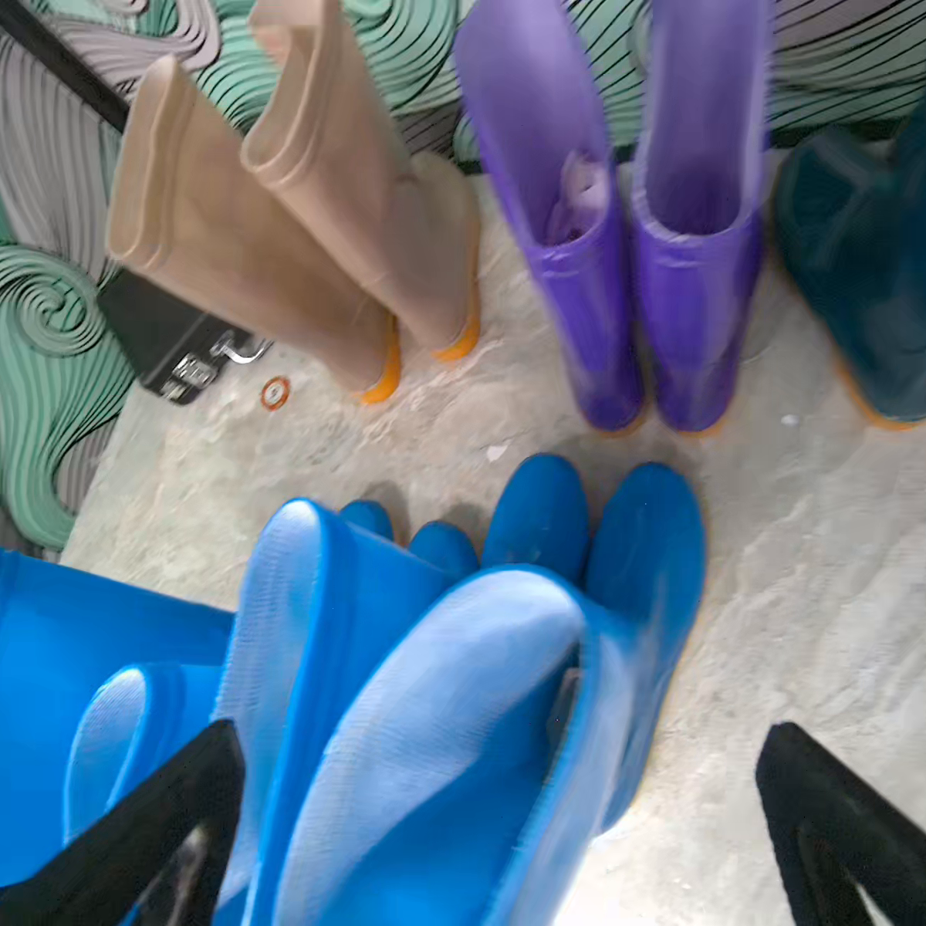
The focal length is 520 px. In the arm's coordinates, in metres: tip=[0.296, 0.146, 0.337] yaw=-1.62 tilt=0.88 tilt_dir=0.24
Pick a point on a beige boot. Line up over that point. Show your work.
Beige boot: pixel (204, 233)
Spot straight below the gripper: (643, 695)
Error right in the image ≈ -0.242 m
Error up in the image ≈ 0.269 m
Image right, in the arm's axes = (cos(yaw), sin(yaw)) = (cos(-1.62), sin(-1.62)) = (-0.049, -0.999)
Image up, in the arm's axes = (-sin(yaw), cos(yaw)) = (0.999, -0.049)
Move = error right * image right + error up * image up = -0.242 * (-0.049, -0.999) + 0.269 * (0.999, -0.049) = (0.281, 0.229) m
New position = tip + move = (0.296, 0.146) + (0.281, 0.229) = (0.577, 0.375) m
Distance to move = sqrt(0.281^2 + 0.229^2) = 0.362 m
Lined up before moving (within 0.02 m)? 0.362 >= 0.02, so no
